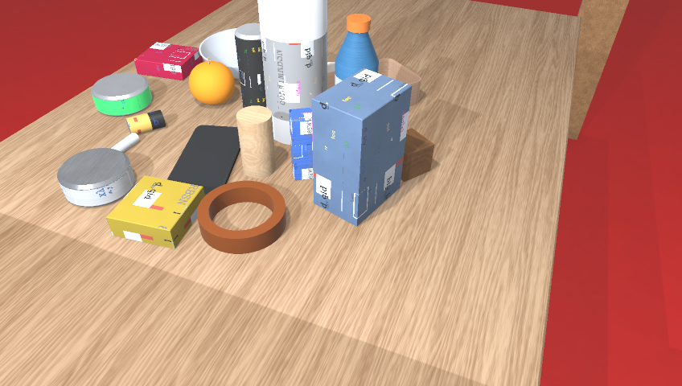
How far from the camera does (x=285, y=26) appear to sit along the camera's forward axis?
24.83 inches

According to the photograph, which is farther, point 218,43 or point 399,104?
point 218,43

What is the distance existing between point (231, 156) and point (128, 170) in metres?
0.133

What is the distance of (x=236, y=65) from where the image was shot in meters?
0.925

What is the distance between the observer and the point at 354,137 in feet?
1.769

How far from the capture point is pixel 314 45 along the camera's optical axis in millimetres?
657

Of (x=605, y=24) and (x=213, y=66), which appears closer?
(x=213, y=66)

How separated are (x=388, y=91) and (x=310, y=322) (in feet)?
0.853

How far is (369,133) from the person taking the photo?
1.780 feet

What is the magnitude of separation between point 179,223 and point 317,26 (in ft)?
0.963

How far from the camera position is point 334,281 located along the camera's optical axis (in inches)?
21.64

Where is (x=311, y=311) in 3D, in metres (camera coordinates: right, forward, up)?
(-0.030, 0.519, -0.120)

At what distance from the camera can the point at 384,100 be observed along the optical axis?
0.549m

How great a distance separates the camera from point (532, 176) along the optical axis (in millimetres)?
698

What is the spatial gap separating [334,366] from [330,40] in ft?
2.366

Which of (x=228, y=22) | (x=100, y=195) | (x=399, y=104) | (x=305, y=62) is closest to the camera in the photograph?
(x=399, y=104)

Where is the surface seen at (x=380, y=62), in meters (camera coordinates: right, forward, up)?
(0.068, 0.873, 0.222)
